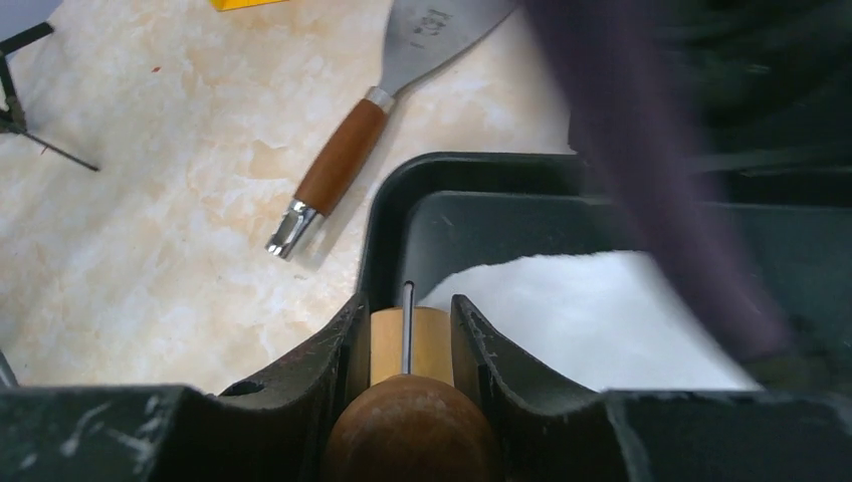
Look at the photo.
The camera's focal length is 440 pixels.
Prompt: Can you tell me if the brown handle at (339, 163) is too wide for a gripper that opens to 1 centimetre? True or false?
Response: True.

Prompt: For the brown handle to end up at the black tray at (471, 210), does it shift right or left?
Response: Right.

